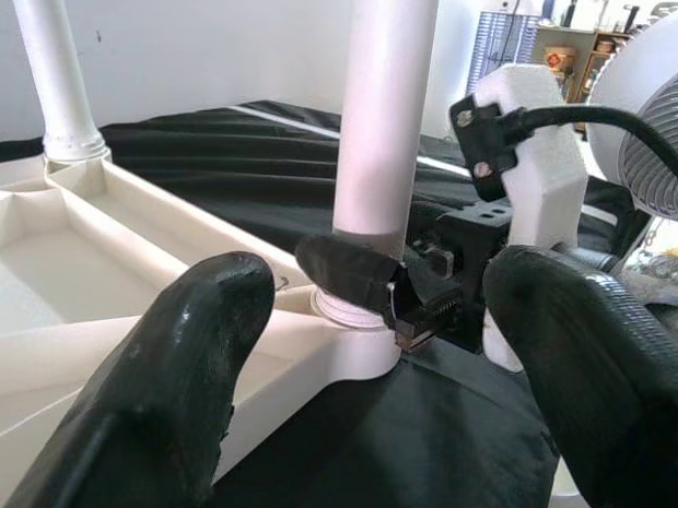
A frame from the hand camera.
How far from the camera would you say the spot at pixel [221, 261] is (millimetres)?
~87 mm
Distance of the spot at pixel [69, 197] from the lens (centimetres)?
~30.7 cm
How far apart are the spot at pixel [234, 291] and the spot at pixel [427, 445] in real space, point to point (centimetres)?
~16.8 cm
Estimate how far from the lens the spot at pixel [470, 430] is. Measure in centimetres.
~22.1 cm
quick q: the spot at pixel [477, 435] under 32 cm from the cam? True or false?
true
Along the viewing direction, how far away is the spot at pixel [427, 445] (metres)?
~0.213 m
